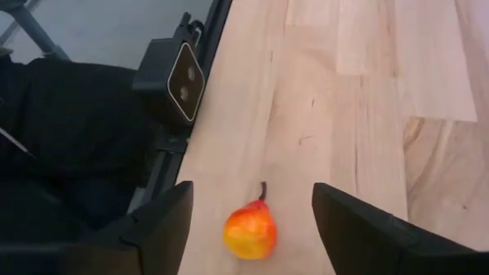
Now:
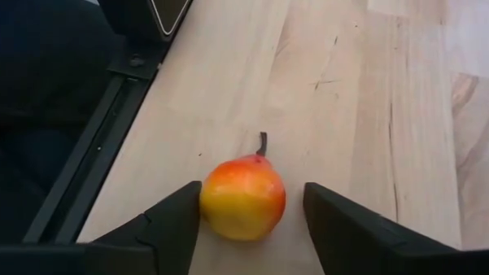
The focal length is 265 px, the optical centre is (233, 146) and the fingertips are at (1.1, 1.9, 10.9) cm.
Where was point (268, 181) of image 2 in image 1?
[265, 222]
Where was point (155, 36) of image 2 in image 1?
[183, 122]
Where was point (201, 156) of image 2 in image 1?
[223, 204]
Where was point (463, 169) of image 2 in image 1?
[412, 194]
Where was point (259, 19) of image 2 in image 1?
[254, 95]
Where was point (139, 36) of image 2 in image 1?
[172, 124]
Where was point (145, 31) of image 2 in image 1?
[176, 122]
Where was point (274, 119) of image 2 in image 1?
[271, 170]
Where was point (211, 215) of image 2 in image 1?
[230, 245]
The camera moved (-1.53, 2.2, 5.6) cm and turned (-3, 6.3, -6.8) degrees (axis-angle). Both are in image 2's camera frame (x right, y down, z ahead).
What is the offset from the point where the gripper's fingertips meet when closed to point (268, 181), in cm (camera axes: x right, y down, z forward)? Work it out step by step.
Same point in image 1: (265, 222)
Lens distortion: small
With the camera's turn undone = (265, 222) rotated by (3, -6.3, 6.8) degrees = (227, 208)
Disparity in x = 227 - 268 = -41 px
Pixels from centre = 227 - 233 = -6 px
Depth = (focal length * move right - pixels from centre * move ahead) / disparity = (265 * (-1.53) - (-6) * 5.6) / (-41) = (-405.45 - (-33.6)) / (-41) = -371.85 / (-41) = 9.1 cm
Right of the camera = (x - centre x) * depth / focal length = (268 - 233) * 9.1 / 265 = 1.2 cm
Down from the camera = (y - centre y) * depth / focal length = (181 - 146) * 9.1 / 265 = 1.2 cm
Offset = (right, down, depth) - fingertips = (1.2, 1.2, 9.1) - (1.1, 1.9, 10.9) = (0.1, -0.7, -1.8) cm
Between the fingers? maybe
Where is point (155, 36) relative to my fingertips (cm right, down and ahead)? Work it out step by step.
Same point in image 1: (183, 122)
Lens distortion: small
With the camera's turn undone = (183, 122) rotated by (3, -6.3, 6.8) degrees = (156, 99)
Disparity in y = 99 - 36 = 63 px
Pixels from centre = 99 - 146 = -47 px
Depth = (focal length * move down - pixels from centre * move ahead) / disparity = (265 * 2.2 - (-47) * 5.6) / 63 = (583 - (-263.2)) / 63 = 846.2 / 63 = 13.4 cm
Right of the camera = (x - centre x) * depth / focal length = (155 - 233) * 13.4 / 265 = -3.9 cm
Down from the camera = (y - centre y) * depth / focal length = (36 - 146) * 13.4 / 265 = -5.6 cm
Offset = (right, down, depth) - fingertips = (-3.9, -5.6, 13.4) - (1.1, 1.9, 10.9) = (-5.0, -7.5, 2.5) cm
Between the fingers? no
